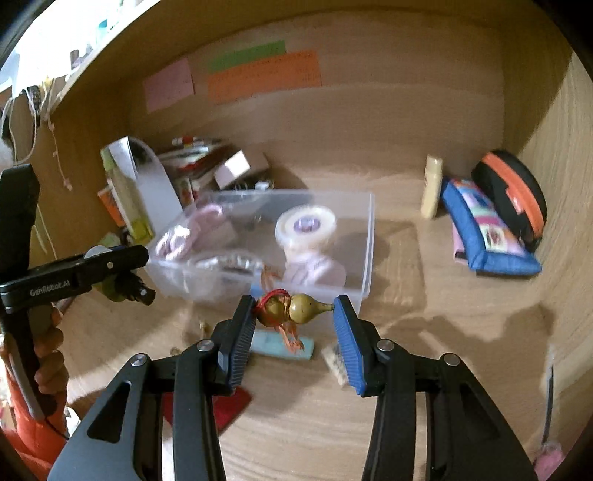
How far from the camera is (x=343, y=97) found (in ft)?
0.967

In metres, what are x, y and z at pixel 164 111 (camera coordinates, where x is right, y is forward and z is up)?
(-0.276, 0.369, 0.288)

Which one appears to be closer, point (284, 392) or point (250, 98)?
point (284, 392)

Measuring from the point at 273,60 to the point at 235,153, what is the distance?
191mm

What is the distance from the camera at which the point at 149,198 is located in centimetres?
36.3

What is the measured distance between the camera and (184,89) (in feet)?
1.091

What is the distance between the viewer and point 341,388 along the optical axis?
0.164 m

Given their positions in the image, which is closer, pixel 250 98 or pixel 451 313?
pixel 451 313

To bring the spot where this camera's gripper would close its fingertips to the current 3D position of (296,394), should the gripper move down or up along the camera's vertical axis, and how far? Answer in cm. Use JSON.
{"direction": "down", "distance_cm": 9.1}

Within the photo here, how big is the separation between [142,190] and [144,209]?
0.151 ft

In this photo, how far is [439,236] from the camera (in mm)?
291

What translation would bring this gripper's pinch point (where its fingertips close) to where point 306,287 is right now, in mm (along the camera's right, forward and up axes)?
(9, 37, 6)

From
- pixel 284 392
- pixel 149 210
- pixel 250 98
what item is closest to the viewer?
pixel 284 392

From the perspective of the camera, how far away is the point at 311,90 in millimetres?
300

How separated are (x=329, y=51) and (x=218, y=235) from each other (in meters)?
0.317

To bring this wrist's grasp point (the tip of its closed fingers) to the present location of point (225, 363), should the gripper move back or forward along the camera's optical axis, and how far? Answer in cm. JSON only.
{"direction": "back", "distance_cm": 6.2}

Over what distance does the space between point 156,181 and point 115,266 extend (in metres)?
0.246

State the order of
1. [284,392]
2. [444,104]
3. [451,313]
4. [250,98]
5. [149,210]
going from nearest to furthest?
1. [284,392]
2. [451,313]
3. [444,104]
4. [250,98]
5. [149,210]

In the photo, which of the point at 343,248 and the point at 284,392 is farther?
the point at 343,248

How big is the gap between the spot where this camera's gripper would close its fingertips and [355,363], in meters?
0.062

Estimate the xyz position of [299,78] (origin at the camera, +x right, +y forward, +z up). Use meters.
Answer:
(0.009, 0.290, 0.264)

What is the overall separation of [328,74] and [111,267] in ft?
1.204

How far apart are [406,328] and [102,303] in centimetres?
44.7

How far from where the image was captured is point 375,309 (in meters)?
0.222

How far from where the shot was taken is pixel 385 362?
2.59 inches

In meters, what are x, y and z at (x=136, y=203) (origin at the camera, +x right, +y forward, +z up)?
(-0.312, 0.373, 0.085)

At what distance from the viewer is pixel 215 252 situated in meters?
0.256
